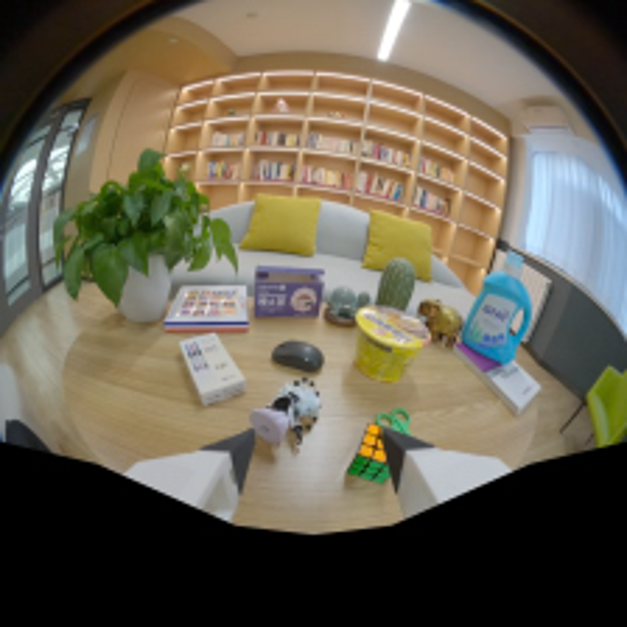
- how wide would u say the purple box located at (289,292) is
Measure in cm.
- 10.8 cm
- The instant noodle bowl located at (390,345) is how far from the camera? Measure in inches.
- 14.7 in
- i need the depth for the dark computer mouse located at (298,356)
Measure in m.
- 0.428 m
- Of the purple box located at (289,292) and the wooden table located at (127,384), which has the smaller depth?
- the wooden table
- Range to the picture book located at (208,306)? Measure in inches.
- 21.2 in
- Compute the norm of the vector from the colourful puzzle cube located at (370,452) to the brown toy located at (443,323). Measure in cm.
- 42.2 cm
